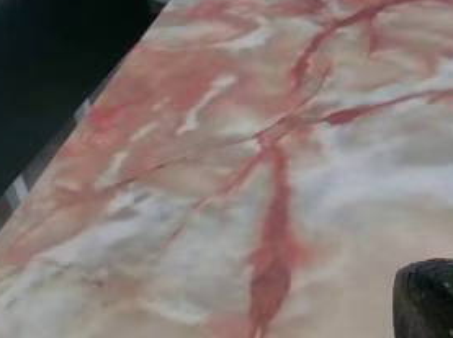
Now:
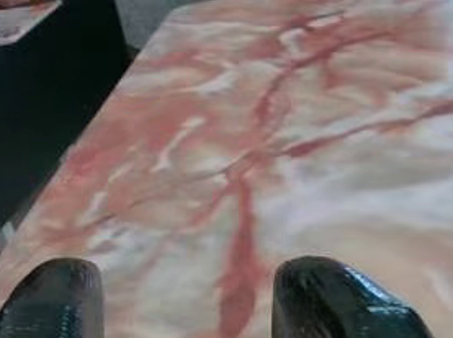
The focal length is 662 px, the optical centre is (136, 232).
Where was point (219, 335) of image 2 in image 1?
[250, 318]
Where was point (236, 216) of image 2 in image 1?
[269, 186]
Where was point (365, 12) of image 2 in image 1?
out of view
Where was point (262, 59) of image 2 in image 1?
[299, 16]
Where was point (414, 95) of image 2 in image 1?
out of view
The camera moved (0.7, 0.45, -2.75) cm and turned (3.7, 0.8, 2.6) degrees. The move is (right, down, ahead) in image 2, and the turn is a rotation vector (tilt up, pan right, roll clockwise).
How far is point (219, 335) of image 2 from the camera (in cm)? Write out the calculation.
Match in image 1: (250, 318)
Lens distortion: small
With the camera's turn undone = (250, 318) rotated by (-3.7, -0.8, -2.6) degrees = (246, 357)
Shift in x = 246 - 219 = 27 px
Pixels from centre = 246 - 136 = 110 px
Depth = (focal length * move right - pixels from centre * move ahead) / shift = (662 * 0.7 - 110 * (-2.75)) / 27 = (463.4 - (-302.5)) / 27 = 765.9 / 27 = 28.4 cm
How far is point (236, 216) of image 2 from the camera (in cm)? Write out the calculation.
Match in image 1: (269, 186)
Lens distortion: small
With the camera's turn undone = (269, 186) rotated by (-3.7, -0.8, -2.6) degrees = (258, 223)
Shift in x = 258 - 236 = 22 px
Pixels from centre = 258 - 136 = 122 px
Depth = (focal length * move right - pixels from centre * move ahead) / shift = (662 * 0.7 - 122 * (-2.75)) / 22 = (463.4 - (-335.5)) / 22 = 798.9 / 22 = 36.3 cm
